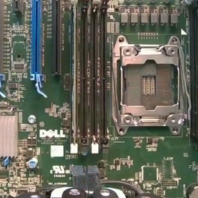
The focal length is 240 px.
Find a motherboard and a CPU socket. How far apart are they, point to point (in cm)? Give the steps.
Motherboard: pixel (31, 145), depth ~ 24.8 cm
CPU socket: pixel (150, 83), depth ~ 25.0 cm
Offset across the image ~ 14.0 cm
Depth offset = 25.0 - 24.8 = 0.2 cm
Total distance = sqrt(offset across the image**2 + depth offset**2) = sqrt(14.0**2 + 0.2**2) = 14.0 cm
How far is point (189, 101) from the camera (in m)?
0.245
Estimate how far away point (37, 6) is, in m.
0.245
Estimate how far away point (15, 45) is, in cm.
25.3
